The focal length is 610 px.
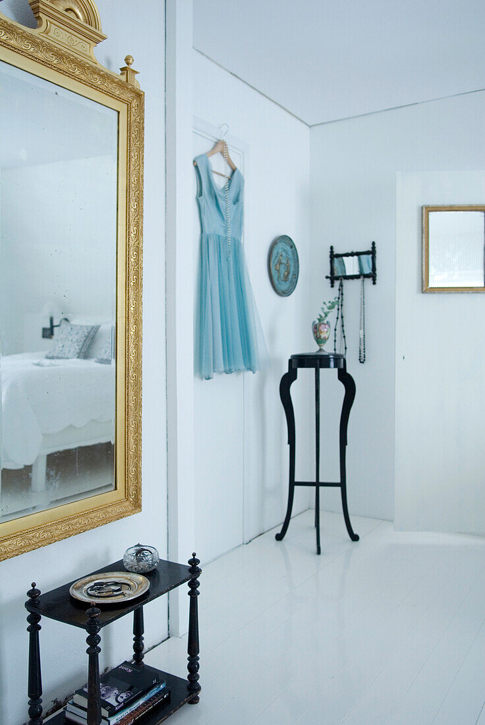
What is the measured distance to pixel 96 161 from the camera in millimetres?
1938

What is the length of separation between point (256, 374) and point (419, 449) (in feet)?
3.54

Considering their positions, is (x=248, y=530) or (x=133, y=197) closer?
(x=133, y=197)

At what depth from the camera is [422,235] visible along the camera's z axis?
361cm

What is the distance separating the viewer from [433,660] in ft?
7.24

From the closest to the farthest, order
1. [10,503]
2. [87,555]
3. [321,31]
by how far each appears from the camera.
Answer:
[10,503] < [87,555] < [321,31]

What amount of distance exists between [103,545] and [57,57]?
5.01ft

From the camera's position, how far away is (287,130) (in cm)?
390

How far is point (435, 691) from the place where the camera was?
2008mm

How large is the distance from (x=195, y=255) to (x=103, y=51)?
1.16 m

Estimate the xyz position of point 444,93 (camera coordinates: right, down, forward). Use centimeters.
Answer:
(120, -159, 361)

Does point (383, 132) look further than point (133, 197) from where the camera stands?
Yes

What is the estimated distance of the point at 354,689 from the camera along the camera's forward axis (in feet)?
6.62

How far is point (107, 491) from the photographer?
79.3 inches

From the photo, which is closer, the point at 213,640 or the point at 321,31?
the point at 213,640

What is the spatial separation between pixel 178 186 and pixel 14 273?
33.7 inches

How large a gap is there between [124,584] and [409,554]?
2.00 m

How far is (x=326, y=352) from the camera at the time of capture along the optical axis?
11.3 feet

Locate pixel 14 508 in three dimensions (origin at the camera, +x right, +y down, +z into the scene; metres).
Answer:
(-0.63, 0.40, 1.69)

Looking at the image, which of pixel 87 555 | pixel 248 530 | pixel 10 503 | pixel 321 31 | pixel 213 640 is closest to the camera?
pixel 10 503

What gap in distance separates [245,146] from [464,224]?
1364 mm

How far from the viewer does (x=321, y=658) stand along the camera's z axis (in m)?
2.21

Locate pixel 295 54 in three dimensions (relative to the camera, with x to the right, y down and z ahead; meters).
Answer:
(0.27, -1.55, 3.06)
